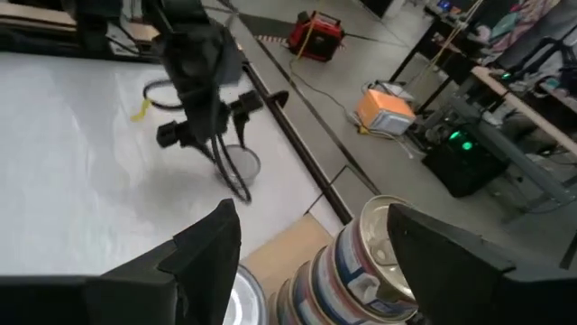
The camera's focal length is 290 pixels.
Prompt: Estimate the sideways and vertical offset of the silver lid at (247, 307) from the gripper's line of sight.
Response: 46 mm to the left and 131 mm down, roughly.

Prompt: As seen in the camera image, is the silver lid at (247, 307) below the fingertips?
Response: Yes.

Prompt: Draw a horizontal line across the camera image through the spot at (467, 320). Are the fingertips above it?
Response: Yes.

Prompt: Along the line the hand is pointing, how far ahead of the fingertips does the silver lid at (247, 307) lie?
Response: 80 mm in the pointing direction.

